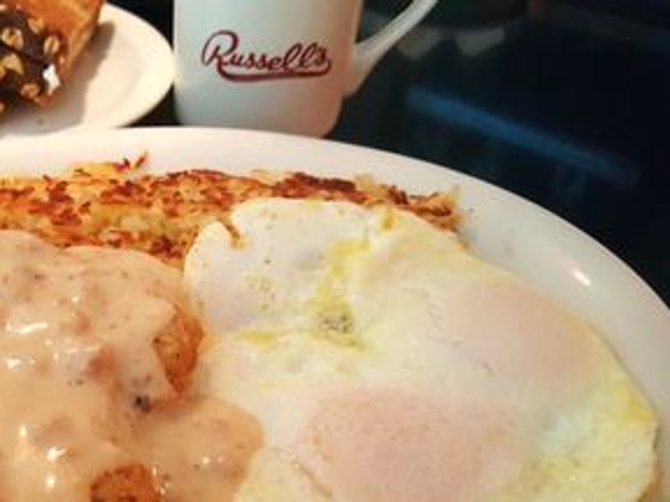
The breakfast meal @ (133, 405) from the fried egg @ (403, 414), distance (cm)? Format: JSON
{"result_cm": 8}

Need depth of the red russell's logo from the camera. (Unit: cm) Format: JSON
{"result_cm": 62}

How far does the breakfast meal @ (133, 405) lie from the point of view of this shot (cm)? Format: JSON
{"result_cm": 48}

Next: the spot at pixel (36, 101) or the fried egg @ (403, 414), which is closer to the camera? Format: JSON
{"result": "fried egg @ (403, 414)"}

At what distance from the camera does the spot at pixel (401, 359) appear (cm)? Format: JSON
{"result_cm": 49}

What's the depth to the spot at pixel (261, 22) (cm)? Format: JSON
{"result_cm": 61}

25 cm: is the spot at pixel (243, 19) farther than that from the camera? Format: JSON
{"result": true}

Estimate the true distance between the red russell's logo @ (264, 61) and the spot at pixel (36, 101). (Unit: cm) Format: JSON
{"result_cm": 11}

